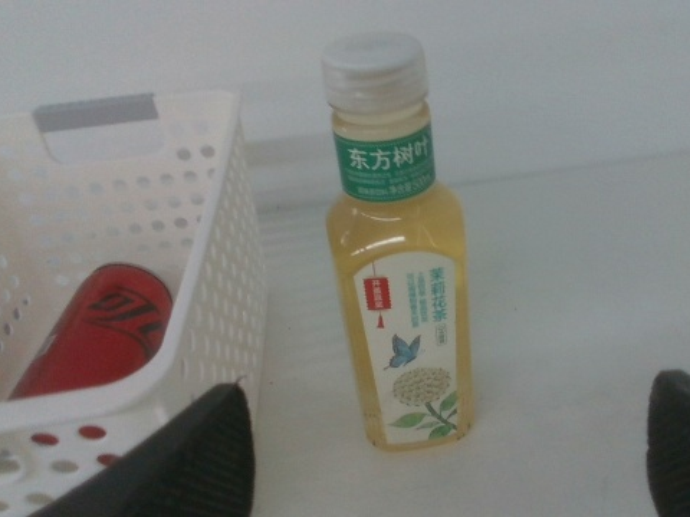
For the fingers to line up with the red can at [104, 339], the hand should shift 0.175m to the left.
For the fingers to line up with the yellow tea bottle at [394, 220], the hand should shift 0.018m to the left.
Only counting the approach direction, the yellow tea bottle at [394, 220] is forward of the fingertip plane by 0.155m.
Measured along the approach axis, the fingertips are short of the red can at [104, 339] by 0.207m.
